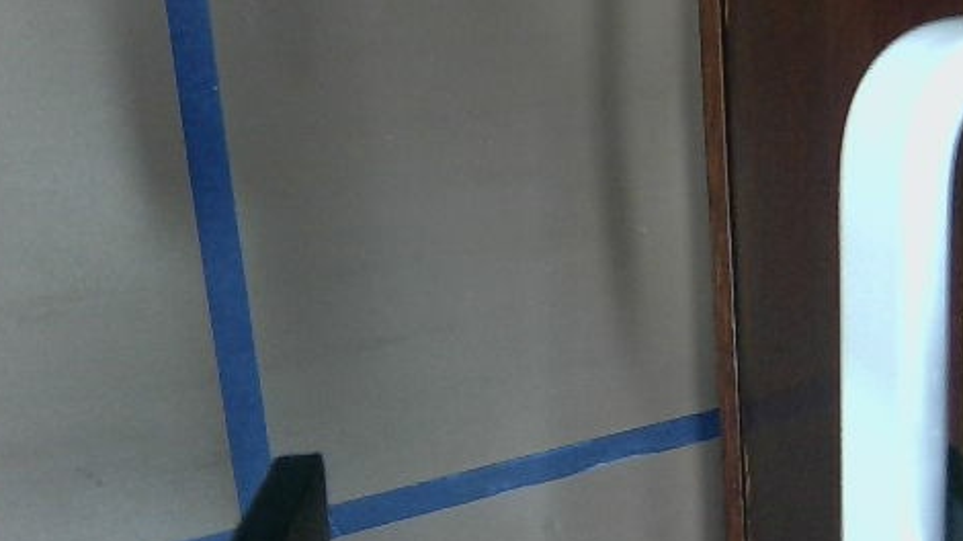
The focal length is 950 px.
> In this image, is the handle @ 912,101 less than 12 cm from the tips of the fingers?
Yes
